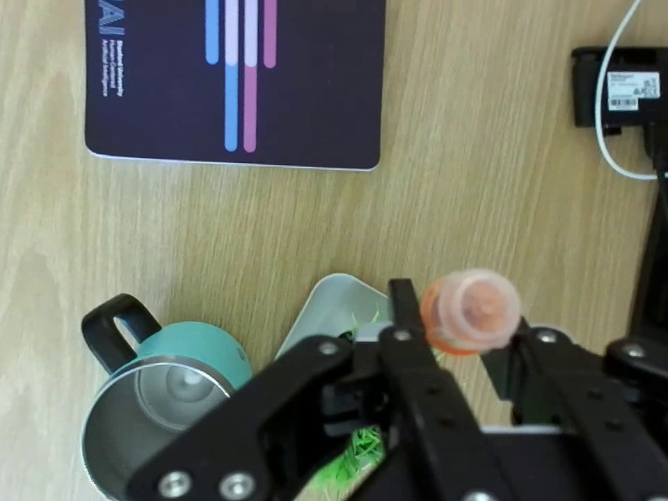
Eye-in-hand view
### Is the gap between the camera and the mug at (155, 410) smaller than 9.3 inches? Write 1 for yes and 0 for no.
0

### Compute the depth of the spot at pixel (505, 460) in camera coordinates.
8.7 centimeters

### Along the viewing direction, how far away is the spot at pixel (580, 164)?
41.6 centimeters

